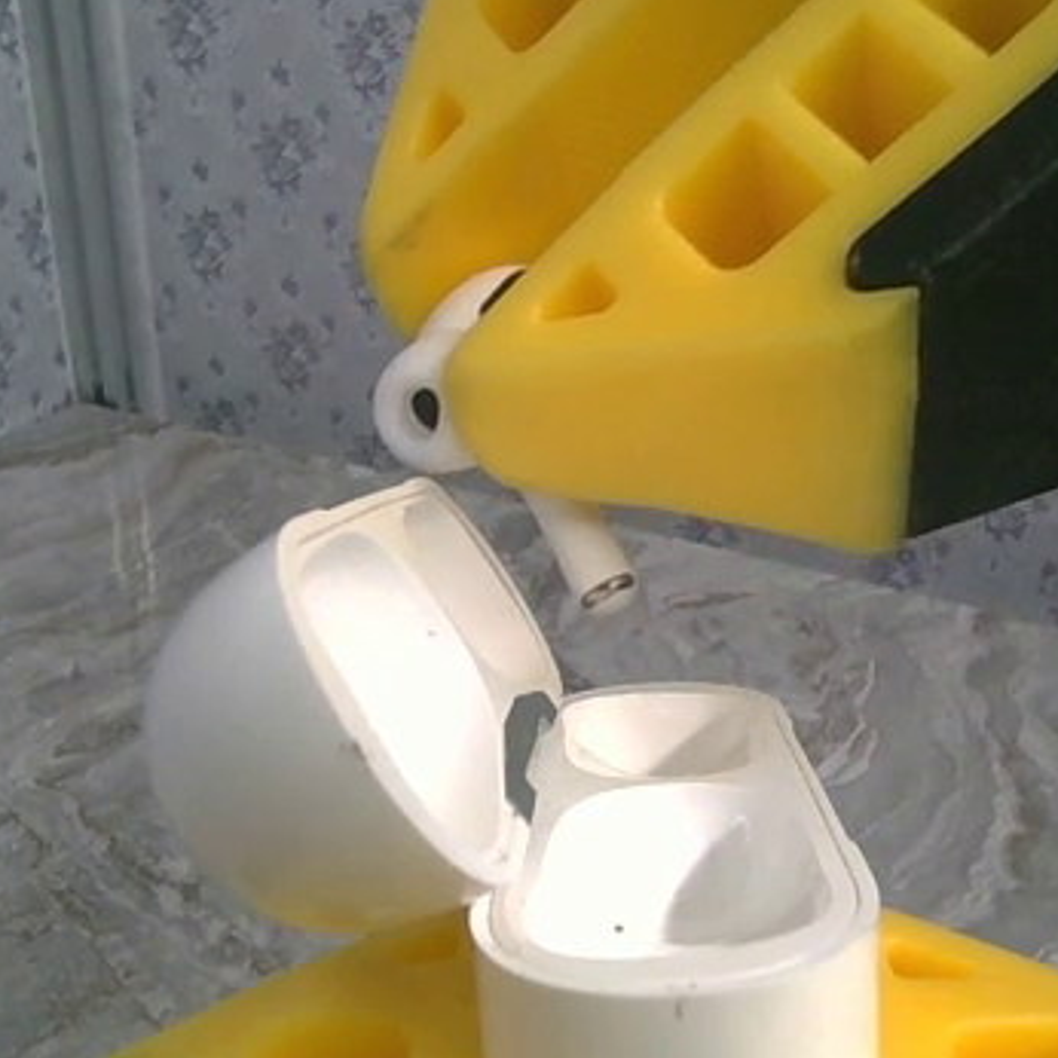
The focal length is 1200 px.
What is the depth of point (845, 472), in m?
0.10
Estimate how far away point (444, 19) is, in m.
0.11
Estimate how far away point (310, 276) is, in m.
0.76
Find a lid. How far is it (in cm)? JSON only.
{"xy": [270, 698], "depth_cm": 5.6}
